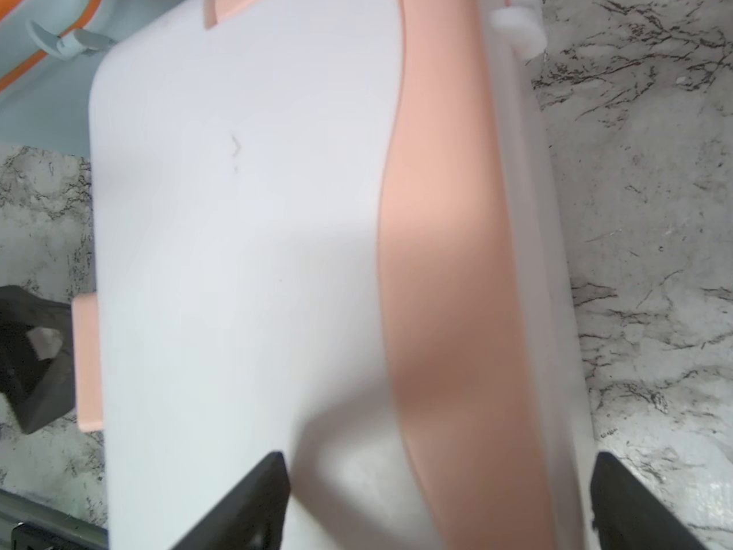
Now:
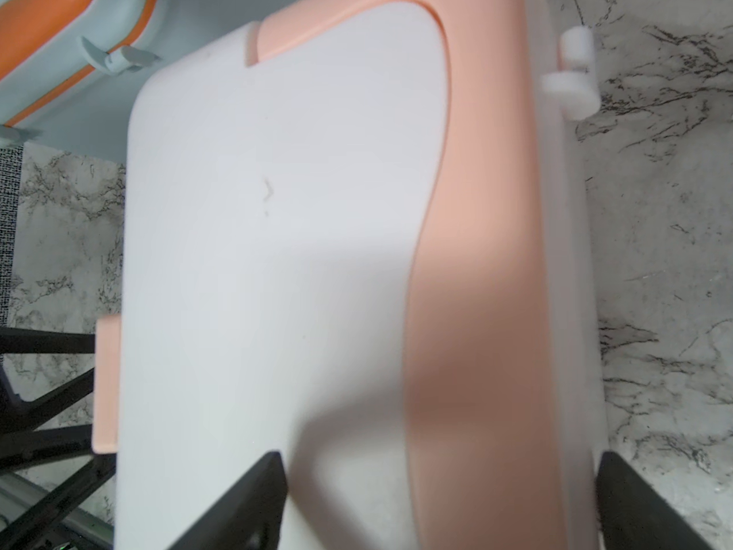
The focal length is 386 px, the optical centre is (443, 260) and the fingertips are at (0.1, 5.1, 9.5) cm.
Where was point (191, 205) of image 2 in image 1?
[157, 179]
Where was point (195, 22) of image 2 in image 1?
out of view
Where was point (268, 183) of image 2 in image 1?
[236, 142]
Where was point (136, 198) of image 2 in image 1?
[103, 177]
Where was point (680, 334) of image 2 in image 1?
[637, 288]
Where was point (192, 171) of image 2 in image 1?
[155, 145]
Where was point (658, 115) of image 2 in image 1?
[610, 83]
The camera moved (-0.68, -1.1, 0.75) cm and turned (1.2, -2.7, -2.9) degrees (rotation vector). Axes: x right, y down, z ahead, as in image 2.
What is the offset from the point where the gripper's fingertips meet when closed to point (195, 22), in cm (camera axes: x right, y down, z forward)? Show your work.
In image 1: out of view, so can't triangulate
Estimated depth ≈ 21.4 cm
Right of the camera ≈ -13.8 cm
Down from the camera ≈ -12.3 cm
From the fingertips = (right, down, depth) − fingertips = (-13.8, -12.3, 21.4) − (0.1, 5.1, 9.5) = (-13.9, -17.4, 11.9) cm
Is that point where the fingertips would close? no
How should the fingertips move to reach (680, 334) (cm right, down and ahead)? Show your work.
In image 1: (637, 288)
Lens distortion: small, but non-square pixels can throw off triangulation
Estimated depth ≈ 19.3 cm
Right of the camera ≈ 11.9 cm
Down from the camera ≈ 3.5 cm
From the fingertips = (right, down, depth) − fingertips = (11.9, 3.5, 19.3) − (0.1, 5.1, 9.5) = (11.8, -1.6, 9.8) cm
Is that point where the fingertips would close? no
